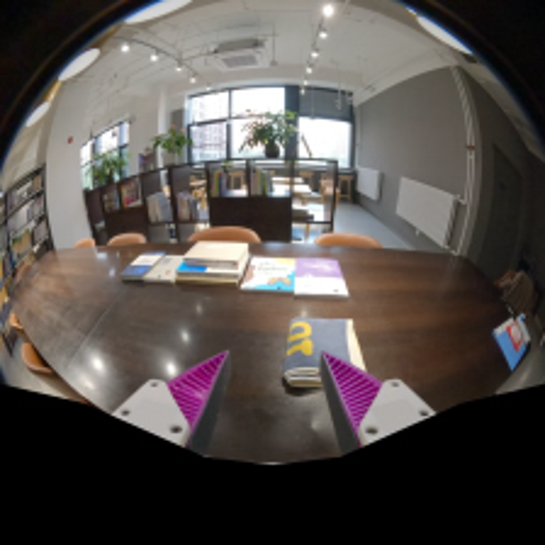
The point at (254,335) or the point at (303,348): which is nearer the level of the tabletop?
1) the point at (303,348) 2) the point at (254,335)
2)
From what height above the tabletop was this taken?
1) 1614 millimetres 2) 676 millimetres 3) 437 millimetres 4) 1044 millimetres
3)
